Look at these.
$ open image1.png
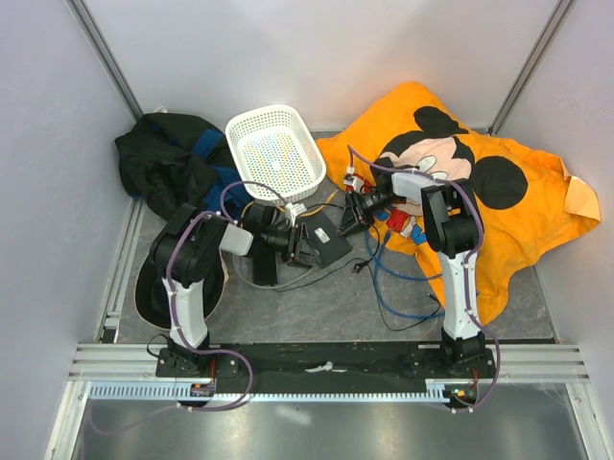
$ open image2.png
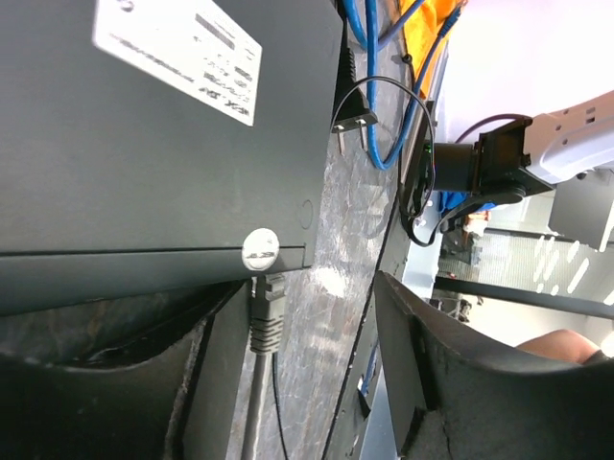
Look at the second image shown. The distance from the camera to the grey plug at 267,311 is 0.139 meters.
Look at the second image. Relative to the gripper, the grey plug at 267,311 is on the left.
